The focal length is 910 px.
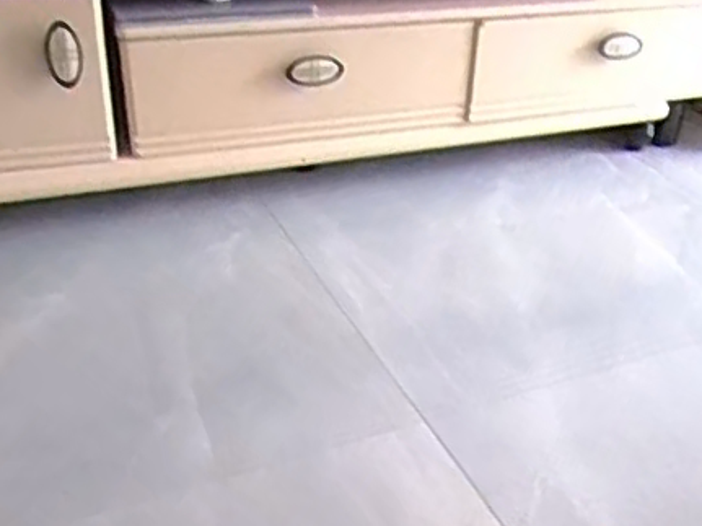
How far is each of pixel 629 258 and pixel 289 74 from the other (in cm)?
70.5

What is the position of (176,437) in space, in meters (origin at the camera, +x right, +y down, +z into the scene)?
(-0.215, 0.217, 1.139)

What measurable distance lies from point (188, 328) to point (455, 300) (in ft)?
1.40

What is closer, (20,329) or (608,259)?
(20,329)

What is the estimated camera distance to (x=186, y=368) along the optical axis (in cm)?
123.4

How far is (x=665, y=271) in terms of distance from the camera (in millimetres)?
1639

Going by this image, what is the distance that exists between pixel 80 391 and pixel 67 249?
0.31 meters

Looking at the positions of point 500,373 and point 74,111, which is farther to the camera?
point 74,111

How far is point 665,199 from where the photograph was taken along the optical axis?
1.86 meters

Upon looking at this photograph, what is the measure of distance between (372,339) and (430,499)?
1.020 feet

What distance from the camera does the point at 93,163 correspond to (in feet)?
4.87

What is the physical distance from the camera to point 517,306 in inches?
57.30

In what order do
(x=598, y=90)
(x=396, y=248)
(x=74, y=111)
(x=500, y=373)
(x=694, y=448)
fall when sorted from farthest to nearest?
(x=598, y=90), (x=396, y=248), (x=74, y=111), (x=500, y=373), (x=694, y=448)

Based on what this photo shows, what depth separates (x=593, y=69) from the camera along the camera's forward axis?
1.77m

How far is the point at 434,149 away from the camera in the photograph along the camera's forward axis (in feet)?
5.61

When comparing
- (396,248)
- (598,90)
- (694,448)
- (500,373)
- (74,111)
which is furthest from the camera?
(598,90)

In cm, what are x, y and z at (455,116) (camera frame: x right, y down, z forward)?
(19.5, -27.2, 169.0)

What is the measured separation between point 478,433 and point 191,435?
36.0 cm

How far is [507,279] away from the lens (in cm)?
154.7

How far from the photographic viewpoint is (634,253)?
5.532 feet

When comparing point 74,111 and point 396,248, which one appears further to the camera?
point 396,248

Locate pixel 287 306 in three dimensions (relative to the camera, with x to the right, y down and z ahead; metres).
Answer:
(-0.093, 0.066, 1.356)

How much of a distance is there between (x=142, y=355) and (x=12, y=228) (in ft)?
1.19
